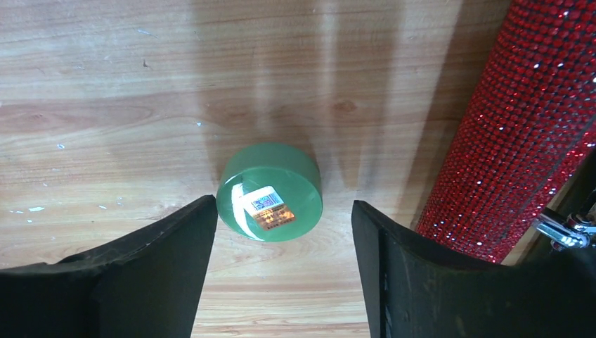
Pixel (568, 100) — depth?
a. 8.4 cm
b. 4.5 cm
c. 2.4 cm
a.

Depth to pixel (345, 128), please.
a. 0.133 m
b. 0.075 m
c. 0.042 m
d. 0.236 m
a.

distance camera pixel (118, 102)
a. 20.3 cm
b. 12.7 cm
b.

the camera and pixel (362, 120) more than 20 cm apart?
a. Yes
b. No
b.

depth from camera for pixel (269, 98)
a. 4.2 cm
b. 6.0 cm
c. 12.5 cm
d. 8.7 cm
c.

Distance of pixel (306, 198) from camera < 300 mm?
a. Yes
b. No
a.

